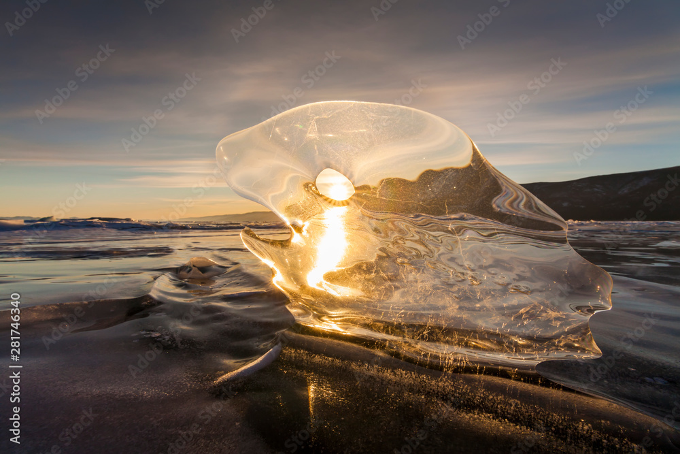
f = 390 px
**distance camera the ice shard
(A) 222 mm (B) 448 mm**
(B) 448 mm

**distance camera the surface at (451, 215)
(A) 225 mm (B) 830 mm (C) 433 mm (D) 118 mm**
(C) 433 mm

**I need the actual distance from the ice shard at (413, 237) to the surface at (451, 215), not the on-screen one.
(A) 50 mm (B) 26 mm (C) 14 mm**
(A) 50 mm

**how far is it the surface at (357, 204) to the surface at (412, 154)
(A) 304 mm (B) 48 mm (C) 89 mm (D) 165 mm**
(C) 89 mm

**depth from camera for the surface at (438, 177)
(A) 837 mm (B) 433 mm**
(B) 433 mm

**Find the depth of the surface at (412, 154).
(A) 2529 mm (B) 1404 mm (C) 433 mm (D) 779 mm**
(C) 433 mm

**What's the z-distance of the surface at (357, 204) from the camera?
(A) 839 mm (B) 471 mm**
(B) 471 mm

